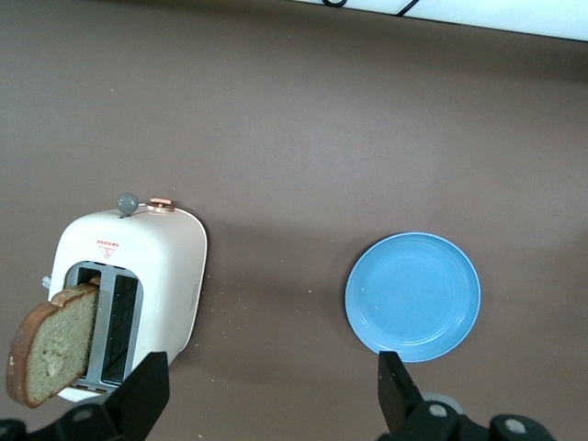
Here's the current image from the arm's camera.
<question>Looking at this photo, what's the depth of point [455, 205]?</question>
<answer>Close to 53.0 centimetres.</answer>
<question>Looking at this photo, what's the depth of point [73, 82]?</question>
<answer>Close to 51.9 centimetres.</answer>
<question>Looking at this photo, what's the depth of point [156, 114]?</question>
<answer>Close to 52.2 centimetres.</answer>
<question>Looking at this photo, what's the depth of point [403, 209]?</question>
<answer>Close to 53.2 centimetres.</answer>
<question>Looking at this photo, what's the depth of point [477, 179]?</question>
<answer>Close to 52.6 centimetres.</answer>
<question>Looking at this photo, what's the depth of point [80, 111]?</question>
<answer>Close to 52.3 centimetres.</answer>
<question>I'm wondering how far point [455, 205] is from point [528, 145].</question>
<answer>I get 13.7 centimetres.</answer>
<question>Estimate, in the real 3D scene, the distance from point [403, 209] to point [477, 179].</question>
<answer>About 11.7 centimetres, straight-line.</answer>
